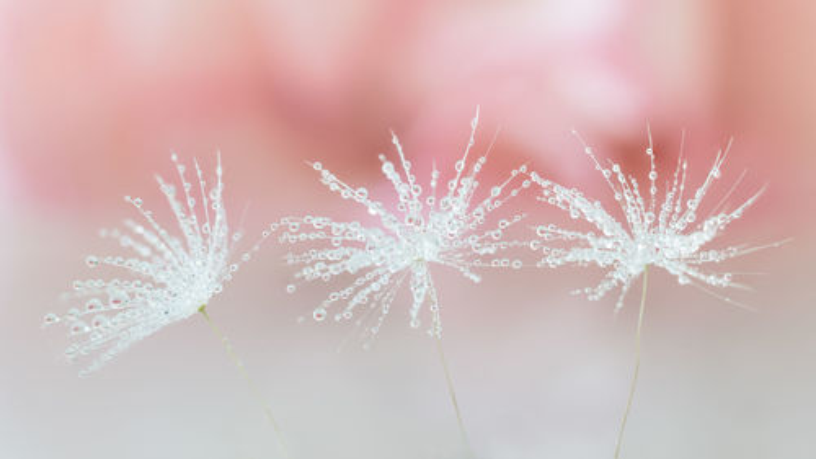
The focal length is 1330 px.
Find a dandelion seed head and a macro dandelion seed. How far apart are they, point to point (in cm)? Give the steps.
Dandelion seed head: pixel (640, 227), depth ≈ 5.6 cm
Macro dandelion seed: pixel (403, 245), depth ≈ 5.6 cm
Difference in the image plane ≈ 1.0 cm
Depth difference = 5.6 - 5.6 = 0.0 cm
Total distance = √(difference in the image plane² + depth difference²) = √(1.0² + 0.0²) = 1.0 cm
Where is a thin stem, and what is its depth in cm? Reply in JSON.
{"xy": [452, 396], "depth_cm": 5.5}
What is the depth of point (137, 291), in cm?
5.5
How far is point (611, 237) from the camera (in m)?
0.058
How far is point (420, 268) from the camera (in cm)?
5.6
